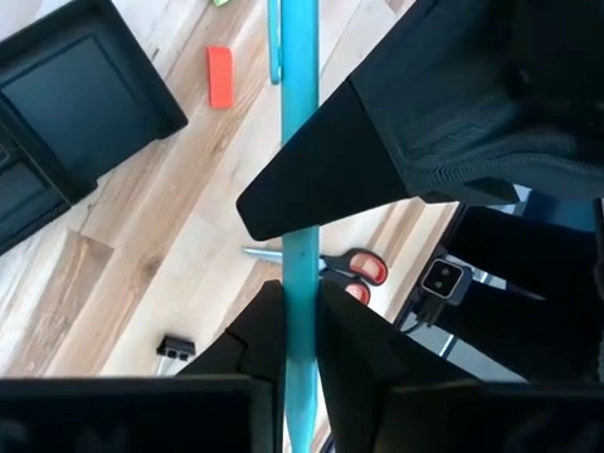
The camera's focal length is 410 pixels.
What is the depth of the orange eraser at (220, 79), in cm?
33.1
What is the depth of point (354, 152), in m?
0.085
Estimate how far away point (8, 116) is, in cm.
28.3
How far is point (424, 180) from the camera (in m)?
0.082
